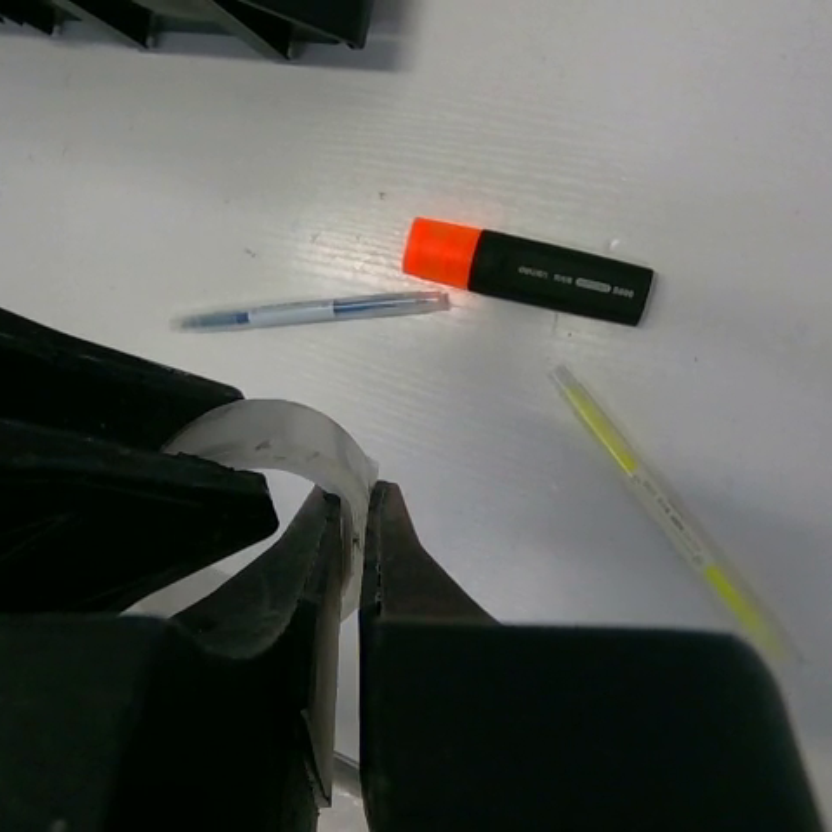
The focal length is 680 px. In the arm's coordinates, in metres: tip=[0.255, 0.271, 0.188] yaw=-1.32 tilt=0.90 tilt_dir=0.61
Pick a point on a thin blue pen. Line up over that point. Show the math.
Thin blue pen: at (388, 304)
Where the gripper would land: (531, 439)
Error right in the picture ≈ -0.067 m
Error up in the picture ≈ 0.062 m
Picture right, in the arm's axes = (cos(yaw), sin(yaw)) = (cos(-1.32), sin(-1.32)) = (0.248, -0.969)
Picture up, in the arm's axes = (-sin(yaw), cos(yaw)) = (0.969, 0.248)
Move = error right × picture right + error up × picture up = -0.067 × (0.248, -0.969) + 0.062 × (0.969, 0.248) = (0.043, 0.080) m
Goal = tip + move = (0.255, 0.271) + (0.043, 0.080) = (0.298, 0.351) m
Length of the move = √(0.043² + 0.080²) = 0.091 m
Already lined up (within 0.02 m)? 0.091 ≥ 0.02, so no
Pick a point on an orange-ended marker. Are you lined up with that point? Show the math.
Orange-ended marker: at (483, 261)
Where the gripper would land: (531, 439)
Error right in the picture ≈ -0.017 m
Error up in the picture ≈ 0.078 m
Picture right, in the arm's axes = (cos(yaw), sin(yaw)) = (cos(-1.32), sin(-1.32)) = (0.248, -0.969)
Picture up, in the arm's axes = (-sin(yaw), cos(yaw)) = (0.969, 0.248)
Move = error right × picture right + error up × picture up = -0.017 × (0.248, -0.969) + 0.078 × (0.969, 0.248) = (0.071, 0.036) m
Goal = tip + move = (0.255, 0.271) + (0.071, 0.036) = (0.326, 0.307) m
Length of the move = √(0.071² + 0.036²) = 0.080 m
Lined up (within 0.02 m)? 0.080 ≥ 0.02, so no
